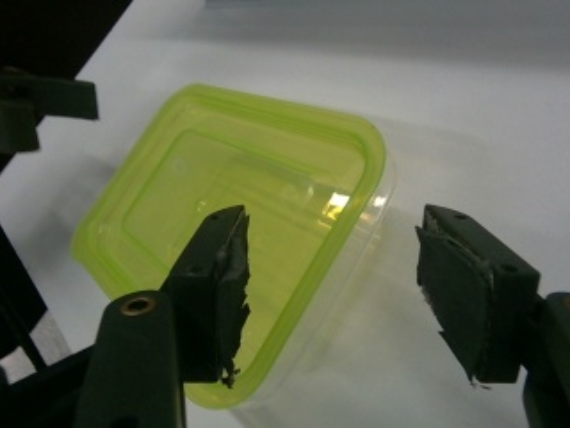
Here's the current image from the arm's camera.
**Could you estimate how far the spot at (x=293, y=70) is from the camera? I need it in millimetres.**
approx. 252 mm

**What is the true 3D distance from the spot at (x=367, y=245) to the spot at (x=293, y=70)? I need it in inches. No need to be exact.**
approx. 5 in

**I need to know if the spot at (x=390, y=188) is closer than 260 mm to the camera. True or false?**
true

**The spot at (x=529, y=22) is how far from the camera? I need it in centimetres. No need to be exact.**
approx. 17 cm

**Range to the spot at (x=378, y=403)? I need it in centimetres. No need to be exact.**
approx. 14 cm

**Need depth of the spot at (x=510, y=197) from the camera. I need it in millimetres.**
approx. 146 mm

